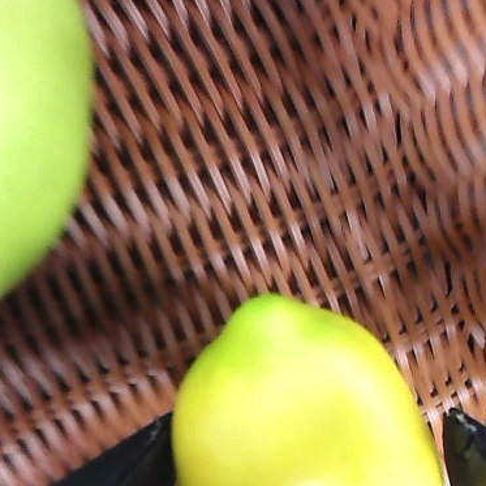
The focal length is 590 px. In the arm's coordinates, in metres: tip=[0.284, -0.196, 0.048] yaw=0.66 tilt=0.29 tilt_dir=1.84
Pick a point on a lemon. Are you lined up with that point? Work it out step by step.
Lemon: at (304, 468)
Going straight down, the gripper lands at: (312, 430)
Offset right in the image ≈ -0.004 m
Offset up in the image ≈ 0.001 m
Image right, in the arm's axes = (cos(yaw), sin(yaw)) = (cos(0.66), sin(0.66)) = (0.790, 0.613)
Image up, in the arm's axes = (-sin(yaw), cos(yaw)) = (-0.613, 0.790)
Move = offset right × image right + offset up × image up = -0.004 × (0.790, 0.613) + 0.001 × (-0.613, 0.790) = (-0.004, -0.002) m
Target = tip + move = (0.284, -0.196) + (-0.004, -0.002) = (0.280, -0.198) m
Length of the move = √((-0.004)² + (-0.002)²) = 0.004 m
Lined up (within 0.02 m)? 0.004 < 0.02, so yes
